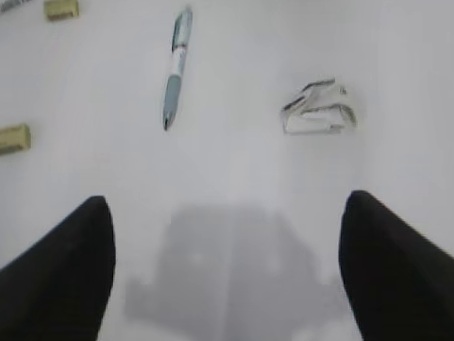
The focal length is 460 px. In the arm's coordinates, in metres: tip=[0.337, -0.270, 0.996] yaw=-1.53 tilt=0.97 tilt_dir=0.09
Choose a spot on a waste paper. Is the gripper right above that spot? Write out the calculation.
Waste paper: pixel (319, 108)
Spot straight below the gripper: (249, 339)
Offset right in the picture ≈ 0.065 m
Offset up in the picture ≈ 0.172 m
Picture right, in the arm's axes = (cos(yaw), sin(yaw)) = (cos(-1.53), sin(-1.53)) = (0.041, -0.999)
Picture up, in the arm's axes = (-sin(yaw), cos(yaw)) = (0.999, 0.041)
Move = offset right * picture right + offset up * picture up = 0.065 * (0.041, -0.999) + 0.172 * (0.999, 0.041) = (0.174, -0.058) m
New position = tip + move = (0.337, -0.270) + (0.174, -0.058) = (0.511, -0.328) m
Length of the move = sqrt(0.174^2 + (-0.058)^2) = 0.183 m
Lined up (within 0.02 m)? 0.183 >= 0.02, so no
